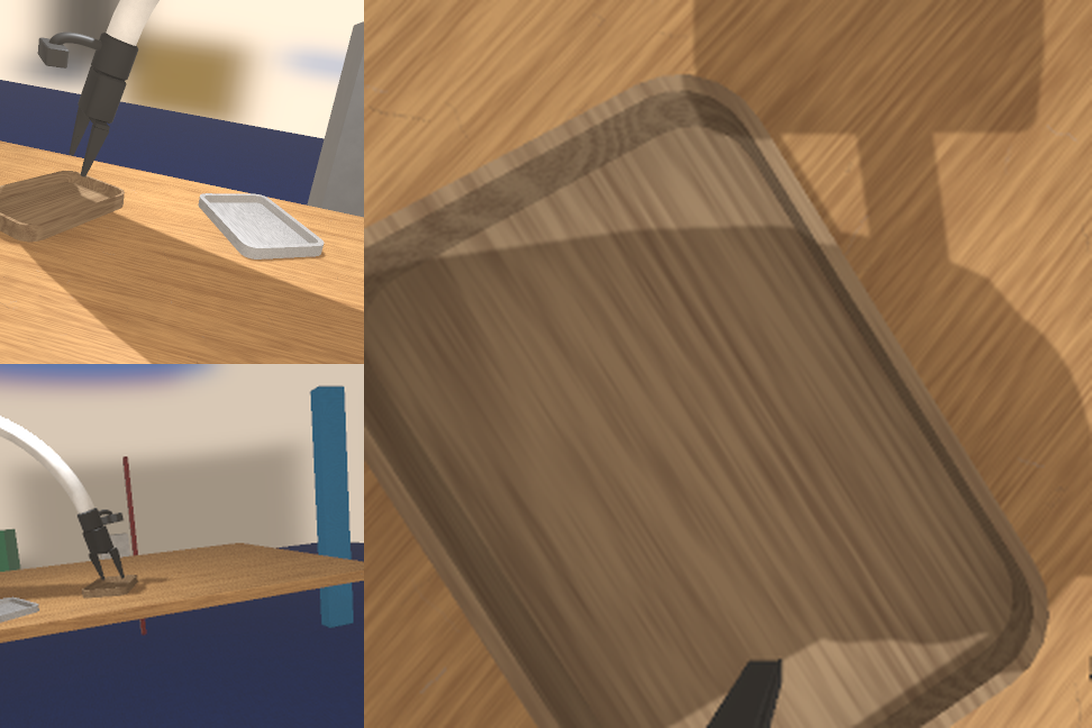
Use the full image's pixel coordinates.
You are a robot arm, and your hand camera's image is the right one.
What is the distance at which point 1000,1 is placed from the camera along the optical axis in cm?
20.0

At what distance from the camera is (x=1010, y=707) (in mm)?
168

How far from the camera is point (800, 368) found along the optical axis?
0.618ft

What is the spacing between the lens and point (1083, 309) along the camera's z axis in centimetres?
18.2

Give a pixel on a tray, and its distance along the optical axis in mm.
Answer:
(673, 458), 190 mm

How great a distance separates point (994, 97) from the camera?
0.195 metres

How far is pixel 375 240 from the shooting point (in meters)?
0.189

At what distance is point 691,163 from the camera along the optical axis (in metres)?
0.201
